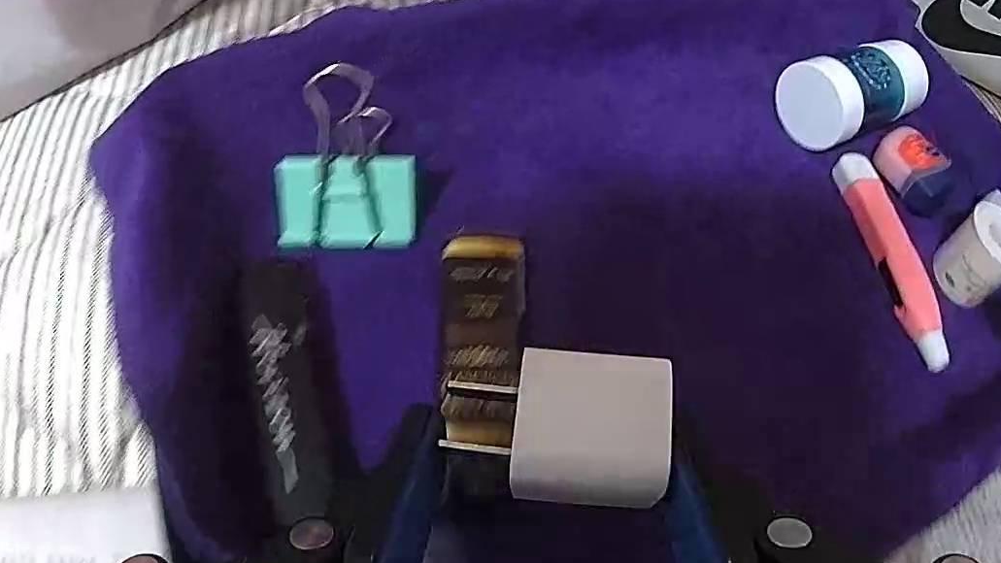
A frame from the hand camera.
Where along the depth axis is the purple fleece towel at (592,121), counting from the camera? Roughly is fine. 21 centimetres
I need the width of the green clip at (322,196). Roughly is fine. 3 centimetres
